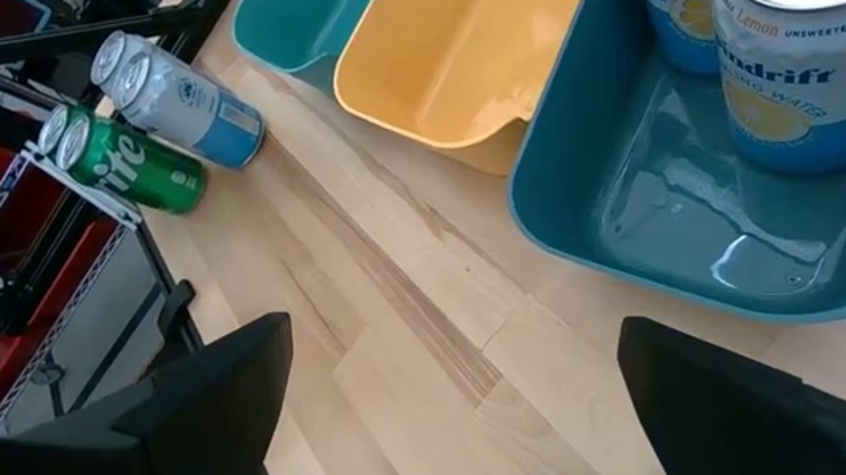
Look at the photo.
<question>Gripper-to-silver can at 171,102 alignment offset, please.</question>
<answer>20.7 centimetres left, then 1.4 centimetres up</answer>
<question>How far in front of the tool tip does the silver can at 171,102 sit along the approach axis, ignoring sideways offset?</question>
<answer>34.3 centimetres</answer>
<question>Aligning with the blue soda can at 687,40. Lateral correction? Vertical correction?</question>
<answer>12.7 centimetres right, then 6.0 centimetres up</answer>
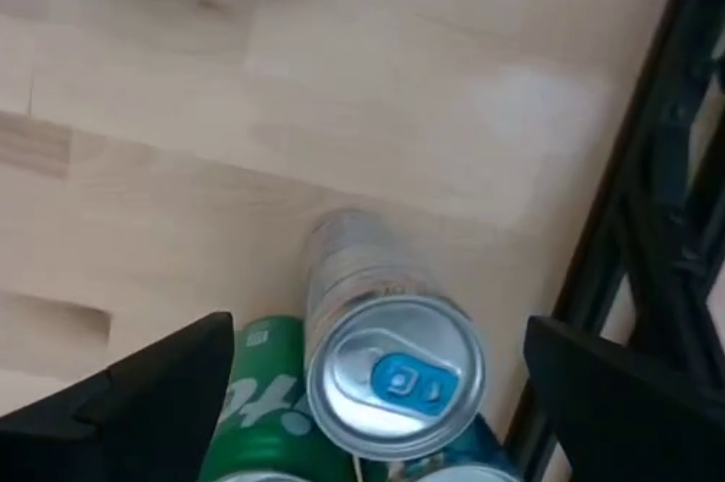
<question>Gripper-to-green can at 275,462 alignment offset, please.</question>
<answer>3.1 centimetres left, then 6.5 centimetres down</answer>
<question>How far in front of the tool tip does the silver can at 394,347 sit along the approach axis, ignoring sideways offset?</question>
<answer>2.0 centimetres</answer>
<question>Aligning with the silver can at 394,347. Lateral correction? Vertical correction?</question>
<answer>0.6 centimetres right, then 1.8 centimetres down</answer>
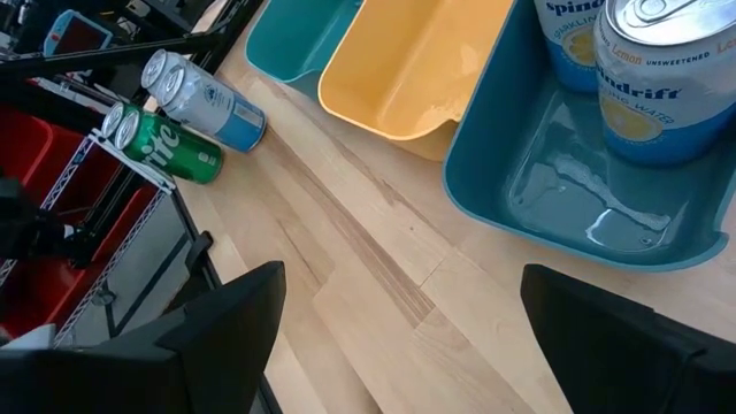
<question>Gripper-to-yellow tray at 405,67 alignment offset, please.</question>
<answer>2.7 centimetres right, then 5.9 centimetres up</answer>
<question>How far in front of the tool tip does the yellow tray at 405,67 sit along the approach axis, ignoring sideways offset?</question>
<answer>31.7 centimetres</answer>
<question>Aligning with the blue soda can at 200,102. Lateral correction? Vertical correction?</question>
<answer>20.4 centimetres left, then 2.1 centimetres up</answer>
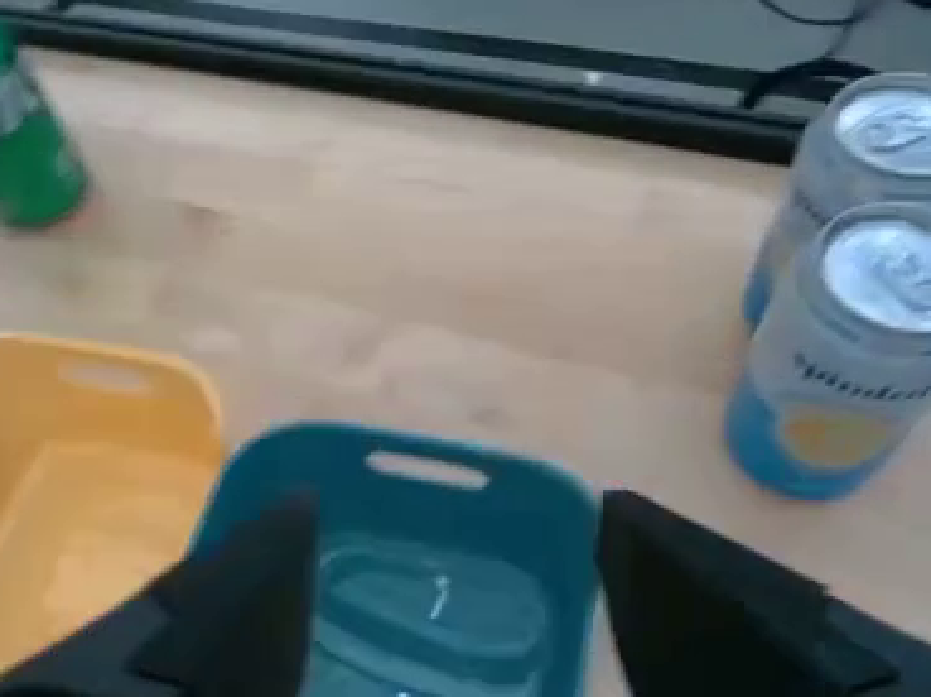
<question>How far in front of the tool tip does the blue tray at 457,579 sit along the approach axis, ignoring sideways offset?</question>
<answer>19.9 centimetres</answer>
